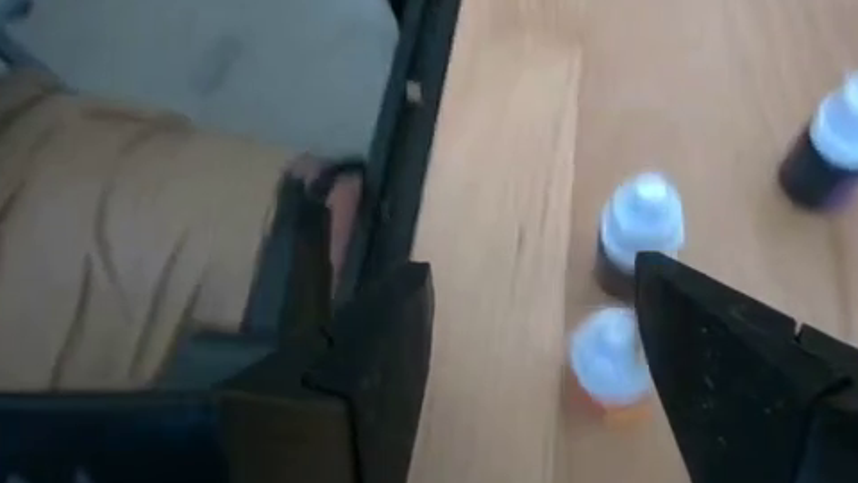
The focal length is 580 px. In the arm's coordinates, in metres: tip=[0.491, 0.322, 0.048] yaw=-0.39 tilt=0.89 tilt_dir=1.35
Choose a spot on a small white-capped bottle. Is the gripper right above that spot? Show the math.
Small white-capped bottle: at (848, 144)
Spot straight below the gripper: (555, 330)
Error right in the image ≈ 0.069 m
Error up in the image ≈ 0.030 m
Image right, in the arm's axes = (cos(yaw), sin(yaw)) = (cos(-0.39), sin(-0.39)) = (0.925, -0.380)
Image up, in the arm's axes = (-sin(yaw), cos(yaw)) = (0.380, 0.925)
Move = error right × image right + error up × image up = 0.069 × (0.925, -0.380) + 0.030 × (0.380, 0.925) = (0.075, 0.002) m
New position = tip + move = (0.491, 0.322) + (0.075, 0.002) = (0.566, 0.324) m
Distance to move = √(0.075² + 0.002²) = 0.075 m
Lined up (within 0.02 m)? 0.075 ≥ 0.02, so no
